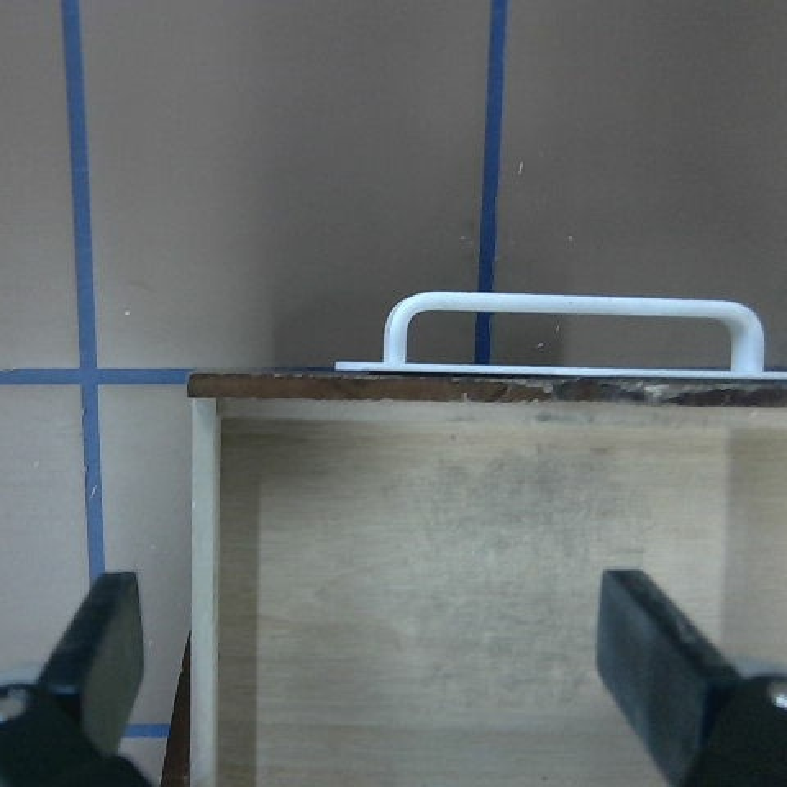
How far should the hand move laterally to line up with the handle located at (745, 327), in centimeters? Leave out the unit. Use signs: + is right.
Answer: 17.1
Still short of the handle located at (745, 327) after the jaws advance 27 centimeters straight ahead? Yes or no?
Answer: No.
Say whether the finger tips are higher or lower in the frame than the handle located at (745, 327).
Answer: Lower.
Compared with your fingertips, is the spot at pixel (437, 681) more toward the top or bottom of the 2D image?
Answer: Bottom.
